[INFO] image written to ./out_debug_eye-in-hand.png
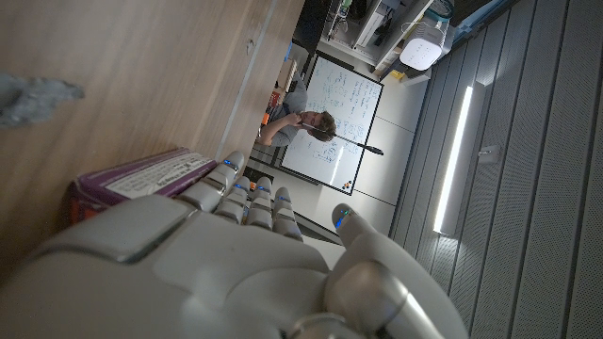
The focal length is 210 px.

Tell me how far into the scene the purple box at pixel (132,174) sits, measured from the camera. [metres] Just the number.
0.11
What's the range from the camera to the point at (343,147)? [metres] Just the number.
2.17
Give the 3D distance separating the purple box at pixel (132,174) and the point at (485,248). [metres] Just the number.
1.93
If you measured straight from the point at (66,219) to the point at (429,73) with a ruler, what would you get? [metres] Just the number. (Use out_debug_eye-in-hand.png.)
3.06
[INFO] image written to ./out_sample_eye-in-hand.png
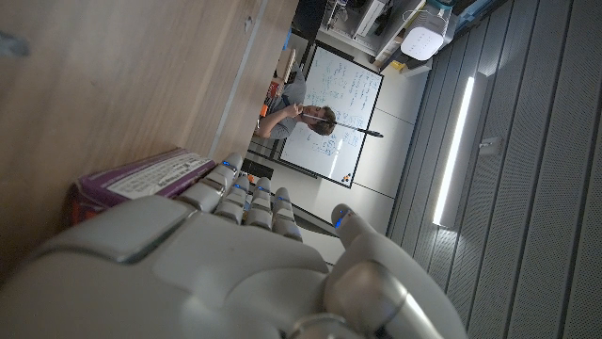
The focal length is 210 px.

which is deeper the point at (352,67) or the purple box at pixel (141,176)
point at (352,67)
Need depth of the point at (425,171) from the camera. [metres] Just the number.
2.20
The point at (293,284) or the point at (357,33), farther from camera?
point at (357,33)
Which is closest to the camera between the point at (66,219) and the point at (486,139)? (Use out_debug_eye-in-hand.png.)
point at (66,219)
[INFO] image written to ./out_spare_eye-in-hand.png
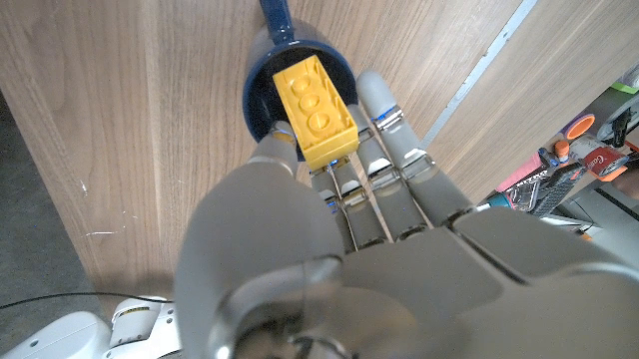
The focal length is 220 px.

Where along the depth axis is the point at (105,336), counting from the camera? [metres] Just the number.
0.33
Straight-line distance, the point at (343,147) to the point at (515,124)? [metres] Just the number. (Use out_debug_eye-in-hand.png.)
1.27
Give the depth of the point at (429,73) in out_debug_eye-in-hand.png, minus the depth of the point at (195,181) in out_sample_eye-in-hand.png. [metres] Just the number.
2.32
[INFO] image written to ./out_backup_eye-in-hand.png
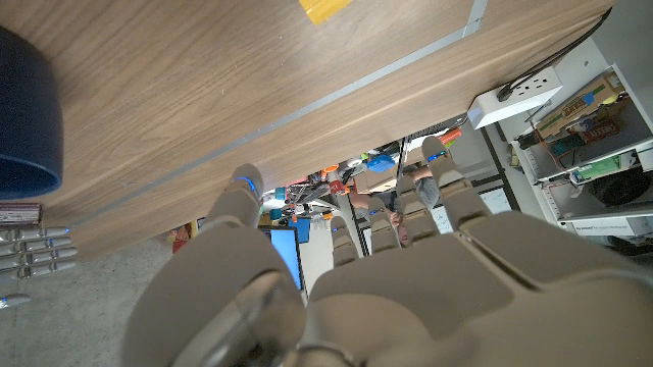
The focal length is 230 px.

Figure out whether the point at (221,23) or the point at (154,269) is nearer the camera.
point at (221,23)
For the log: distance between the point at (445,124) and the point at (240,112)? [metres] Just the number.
0.79
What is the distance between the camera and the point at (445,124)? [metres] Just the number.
0.86
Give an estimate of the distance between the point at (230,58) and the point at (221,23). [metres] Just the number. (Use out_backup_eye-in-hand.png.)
0.04
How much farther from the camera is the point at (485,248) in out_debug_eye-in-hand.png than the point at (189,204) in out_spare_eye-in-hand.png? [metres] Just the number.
1.08
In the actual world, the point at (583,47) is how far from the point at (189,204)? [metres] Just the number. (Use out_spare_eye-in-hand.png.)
0.58
